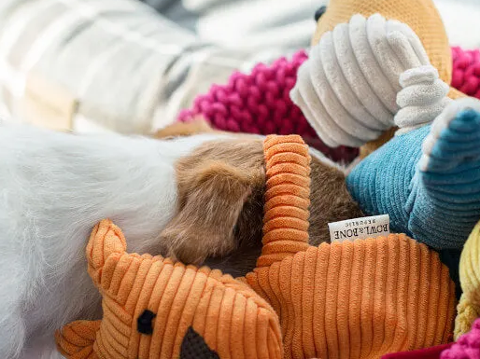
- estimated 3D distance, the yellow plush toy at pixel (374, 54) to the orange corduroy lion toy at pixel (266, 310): 18.7 cm
